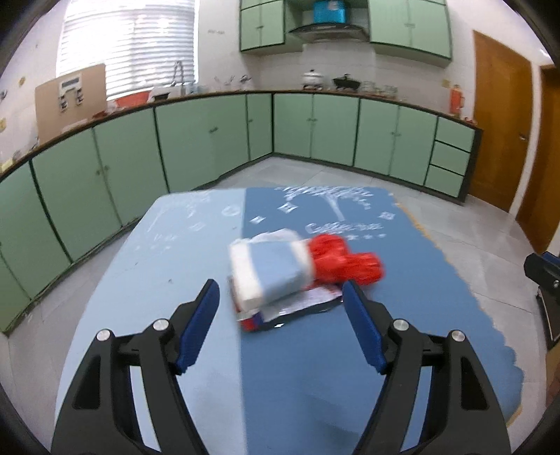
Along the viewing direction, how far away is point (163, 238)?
0.319 m
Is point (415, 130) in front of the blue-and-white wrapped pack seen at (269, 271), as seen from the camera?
No
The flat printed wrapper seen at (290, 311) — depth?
0.200 m
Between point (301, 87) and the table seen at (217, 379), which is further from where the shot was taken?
Point (301, 87)
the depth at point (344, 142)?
1.896 m
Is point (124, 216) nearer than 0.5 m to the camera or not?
No
